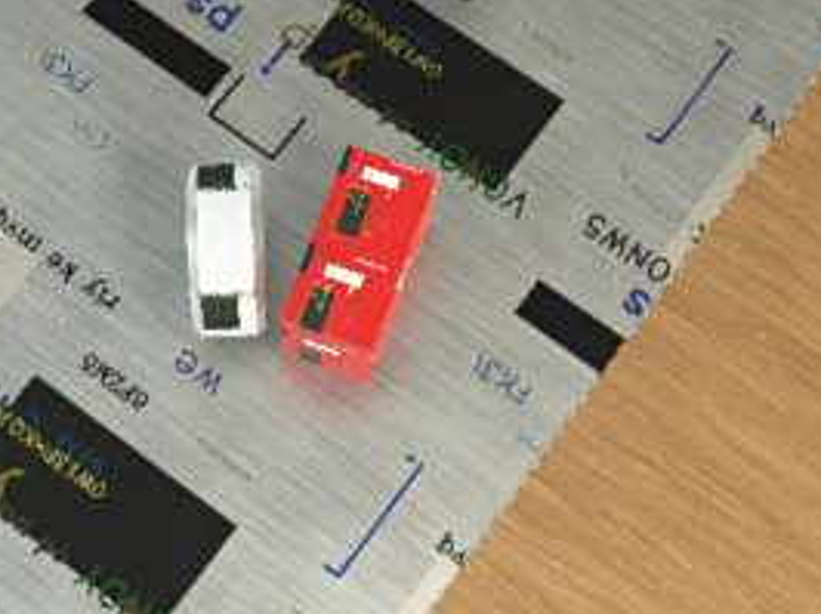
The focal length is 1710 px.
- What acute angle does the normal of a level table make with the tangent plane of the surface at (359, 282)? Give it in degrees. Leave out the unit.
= 90
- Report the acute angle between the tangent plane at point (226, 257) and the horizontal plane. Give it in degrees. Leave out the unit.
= 25
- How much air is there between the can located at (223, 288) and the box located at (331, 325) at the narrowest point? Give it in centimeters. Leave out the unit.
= 0.8
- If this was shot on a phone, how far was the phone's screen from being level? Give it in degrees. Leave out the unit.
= 18
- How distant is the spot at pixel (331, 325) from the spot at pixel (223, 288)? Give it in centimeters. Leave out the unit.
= 5.4
